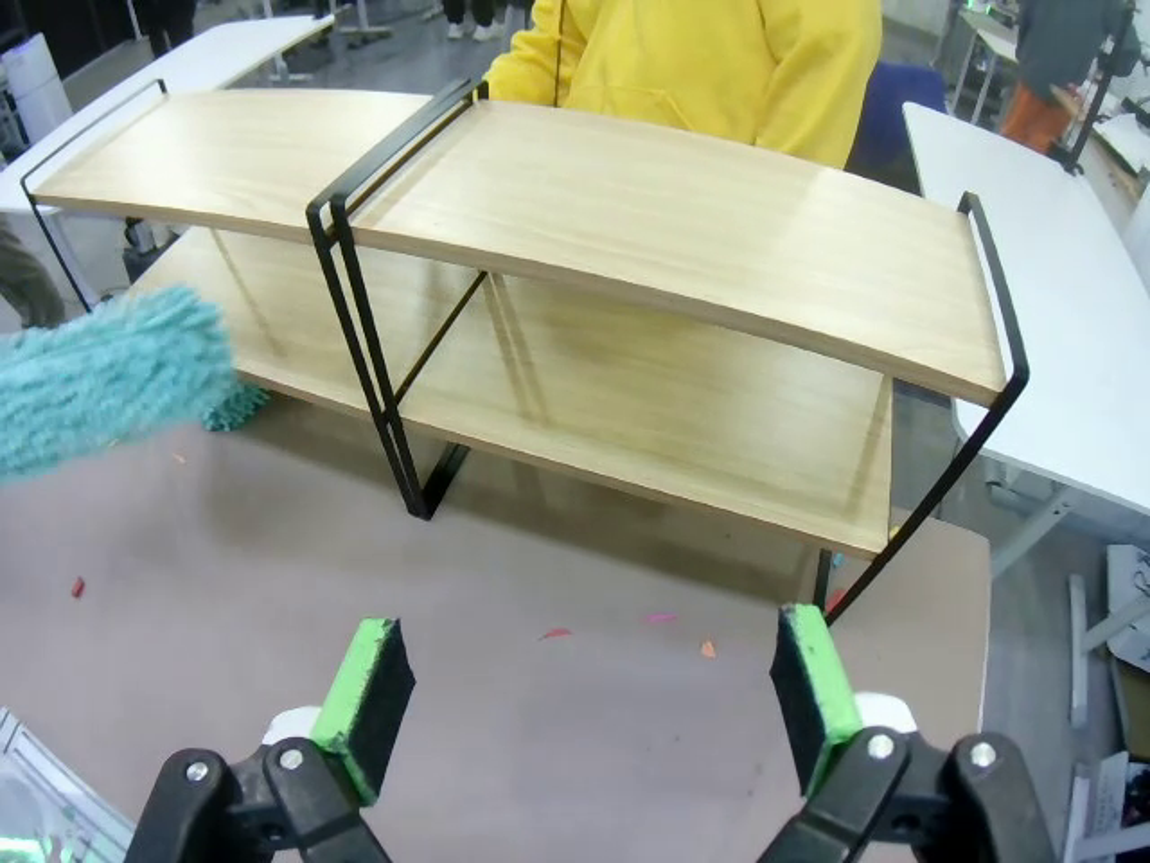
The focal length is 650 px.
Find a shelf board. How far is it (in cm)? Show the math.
Position in the image: (660, 405)
Edge pixels: (440, 344), (891, 469)
Span in the image = sqrt((891 - 440)^2 + (469 - 344)^2) = 468 px
Physical span ≈ 39.5 cm
Distance = focal length * physical span / span in the image = 650 * 39.5 / 468 = 54.9 cm
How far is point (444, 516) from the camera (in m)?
0.64
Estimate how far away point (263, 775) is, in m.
0.08
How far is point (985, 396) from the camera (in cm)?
30.4
